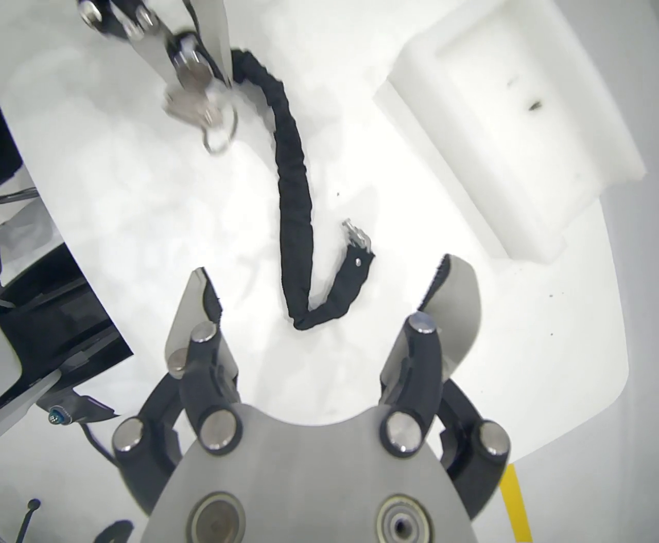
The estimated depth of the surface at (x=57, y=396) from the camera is 58 centimeters.
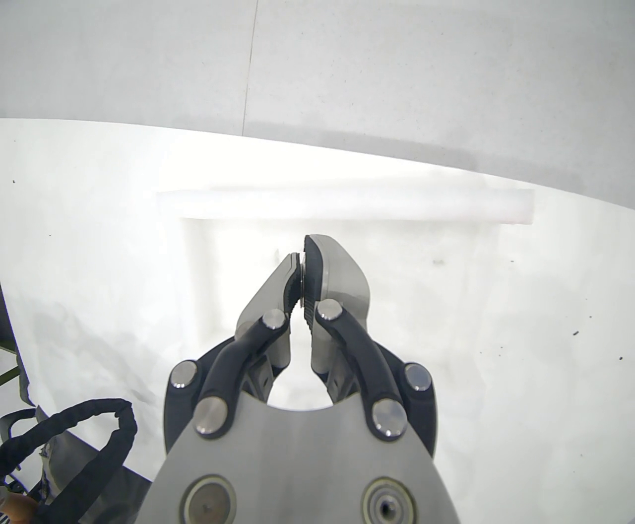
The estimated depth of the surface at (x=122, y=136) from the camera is 23 centimeters.
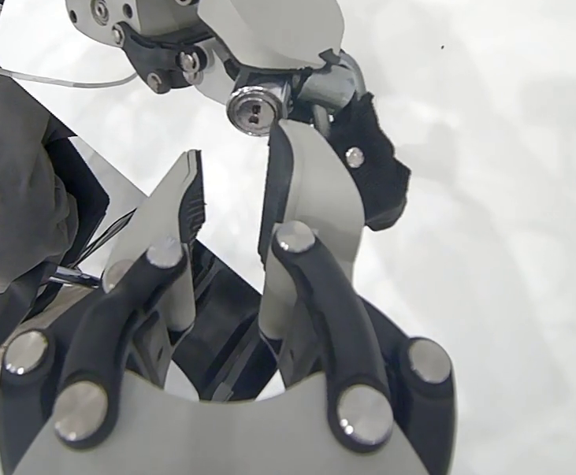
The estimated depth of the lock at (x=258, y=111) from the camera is 12 centimeters.
